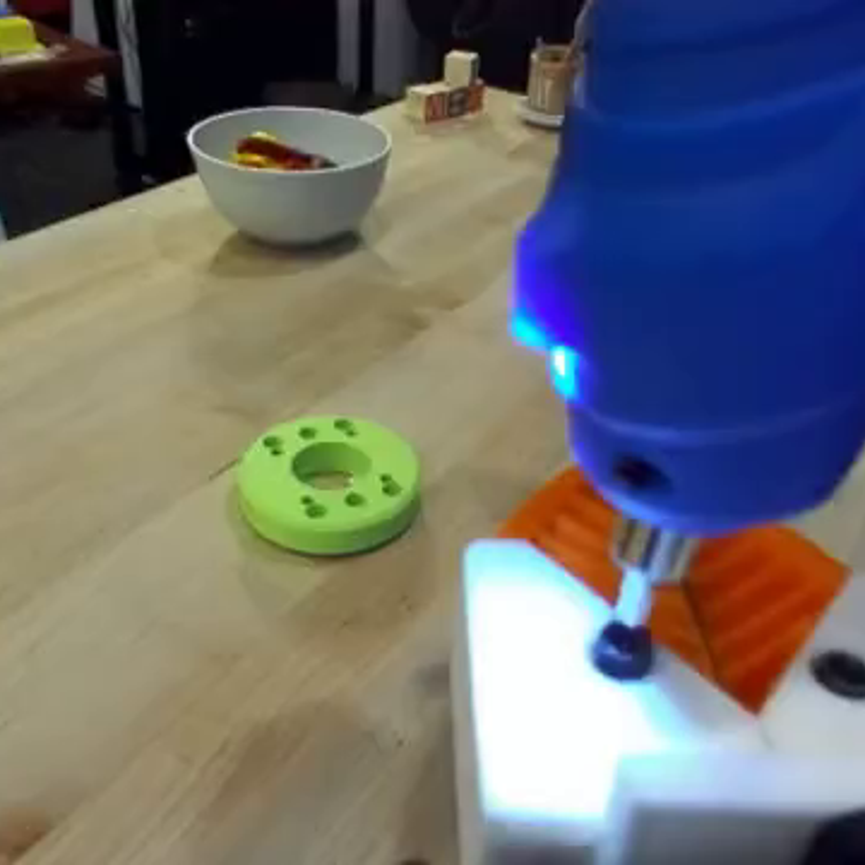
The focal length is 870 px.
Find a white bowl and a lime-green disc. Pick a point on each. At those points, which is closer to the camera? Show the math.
White bowl: pixel (294, 207), depth ≈ 61.7 cm
Lime-green disc: pixel (330, 467), depth ≈ 44.2 cm
Compare the depths: 44.2 < 61.7
Answer: lime-green disc
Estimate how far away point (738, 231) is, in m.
0.078
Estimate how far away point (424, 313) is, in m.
0.599
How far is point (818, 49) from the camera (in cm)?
7.1
